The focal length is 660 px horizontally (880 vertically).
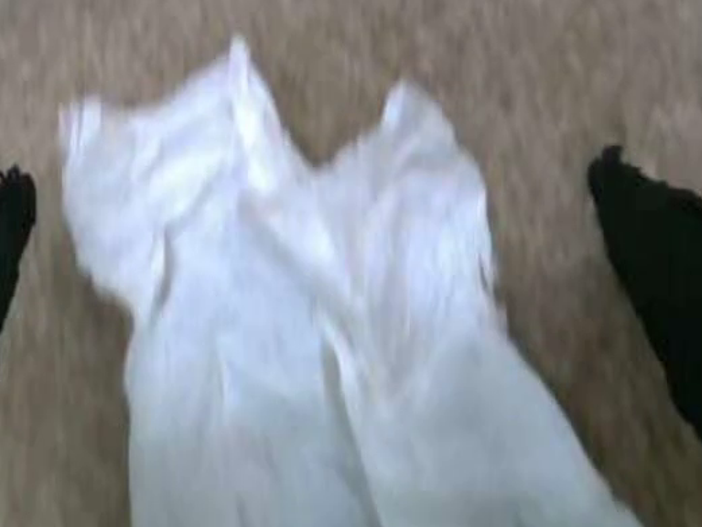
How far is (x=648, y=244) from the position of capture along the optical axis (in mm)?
113

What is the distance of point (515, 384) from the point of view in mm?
119

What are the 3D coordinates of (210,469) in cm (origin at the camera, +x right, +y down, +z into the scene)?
(-2.5, 2.7, 11.7)

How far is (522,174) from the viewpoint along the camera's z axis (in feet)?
0.432

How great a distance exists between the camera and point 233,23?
13.8 centimetres

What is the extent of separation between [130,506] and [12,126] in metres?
0.068

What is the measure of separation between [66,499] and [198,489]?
0.029 meters

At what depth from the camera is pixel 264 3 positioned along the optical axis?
0.454 feet

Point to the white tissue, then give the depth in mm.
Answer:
(315,349), 119 mm

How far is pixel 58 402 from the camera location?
127mm

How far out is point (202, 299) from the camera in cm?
12.0

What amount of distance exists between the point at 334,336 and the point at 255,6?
58 millimetres

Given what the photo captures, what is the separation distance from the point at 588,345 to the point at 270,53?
0.075 m

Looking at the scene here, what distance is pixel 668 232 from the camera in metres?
0.108

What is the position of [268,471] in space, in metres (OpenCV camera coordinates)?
(-0.015, 0.027, 0.117)
